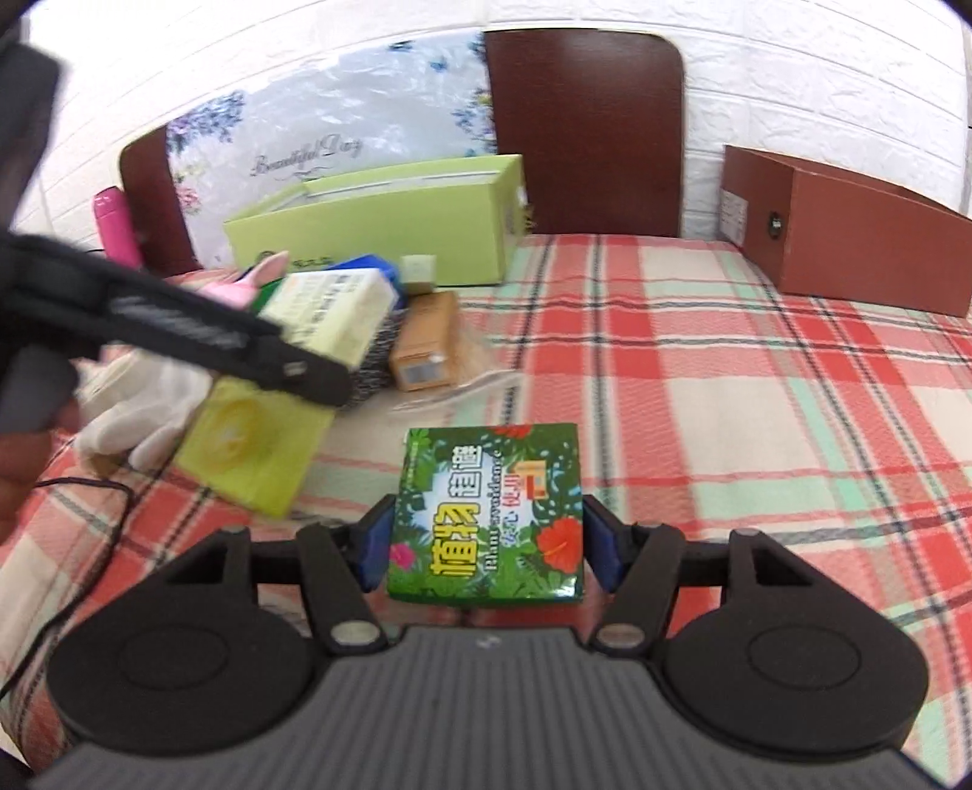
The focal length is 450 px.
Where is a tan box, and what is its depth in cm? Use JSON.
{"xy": [424, 346], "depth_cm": 25.5}
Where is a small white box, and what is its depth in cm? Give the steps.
Location: (420, 270)
Edges: (417, 254), (417, 295)
Apparent span = 295 - 254 = 41 px
True span ≈ 2.8 cm
Depth = focal length * true span / apparent span = 450 * 2.8 / 41 = 30.7 cm
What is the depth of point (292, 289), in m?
0.208
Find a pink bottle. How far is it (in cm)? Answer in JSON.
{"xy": [119, 224], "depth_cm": 50.9}
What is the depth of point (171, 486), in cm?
21.3
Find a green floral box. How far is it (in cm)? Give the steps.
Location: (489, 514)
Edges: (394, 519), (582, 512)
Apparent span = sqrt((582 - 394)^2 + (519 - 512)^2) = 188 px
True span ≈ 5.3 cm
Depth = focal length * true span / apparent span = 450 * 5.3 / 188 = 12.7 cm
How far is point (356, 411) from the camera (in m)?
0.256
